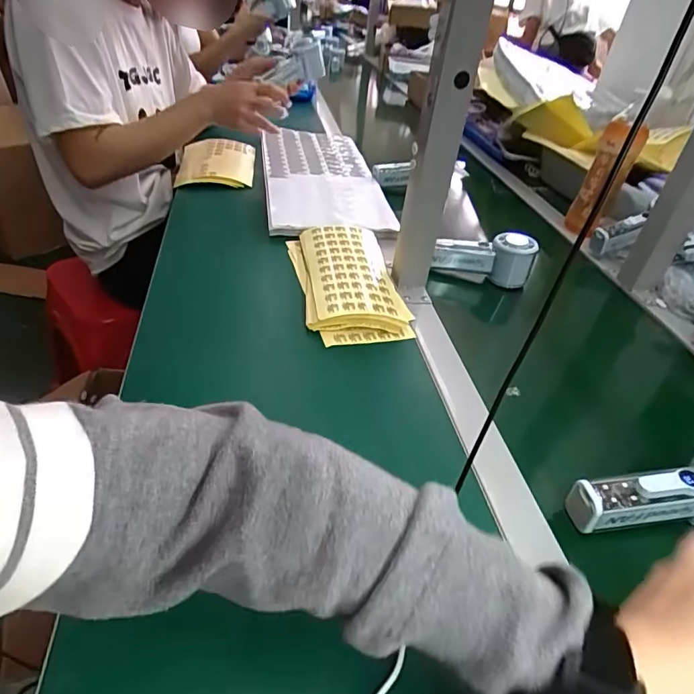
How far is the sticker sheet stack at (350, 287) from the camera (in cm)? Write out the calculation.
Endpoints: (335, 226), (365, 344)
Real span ≈ 15.4 cm
Span in pixels = √((365 − 335)² + (344 − 226)²) = 122 px
Focal length ≈ 480 px
Depth = focal length × real span ÷ span in pixels = 480 × 15.4 ÷ 122 = 60.6 cm
